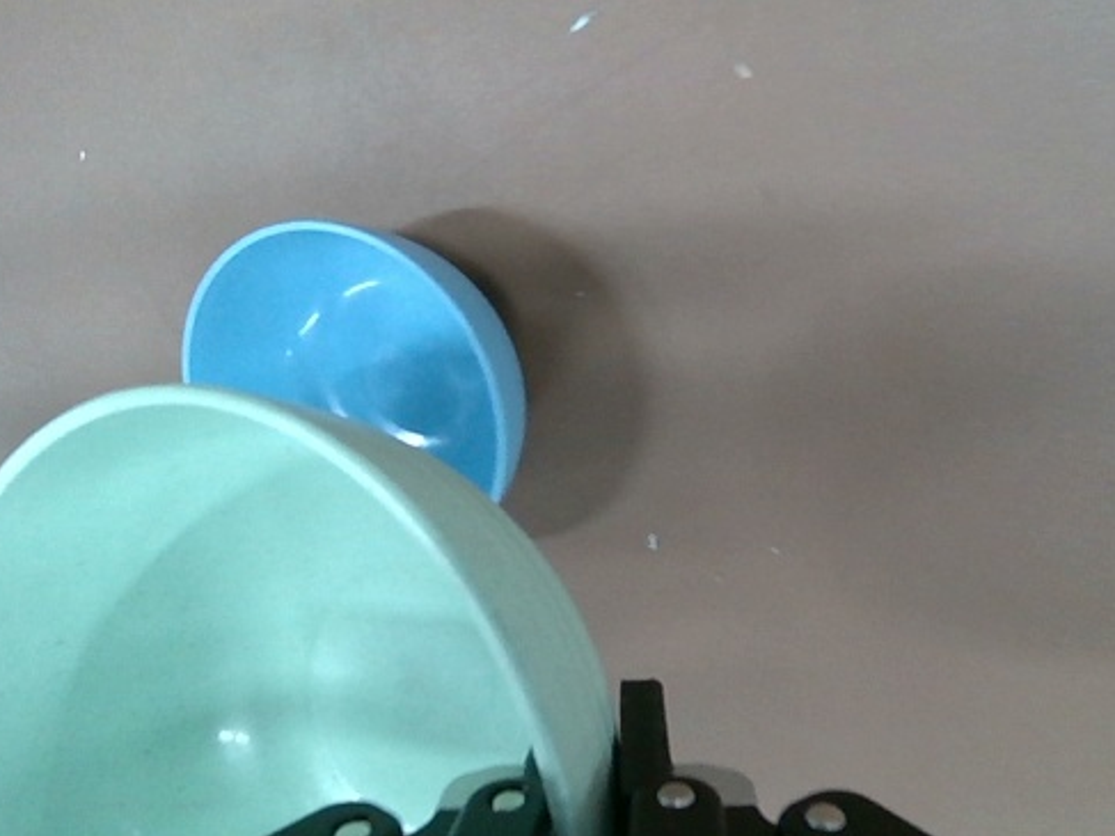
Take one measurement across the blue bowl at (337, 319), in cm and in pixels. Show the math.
Physical size ≈ 11.7 cm
Edges: (204, 275), (523, 397)
Apparent size = sqrt((523 - 204)^2 + (397 - 275)^2) = 342 px
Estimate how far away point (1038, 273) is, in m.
0.277
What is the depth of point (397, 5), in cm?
31.4
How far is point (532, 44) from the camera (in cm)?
30.4
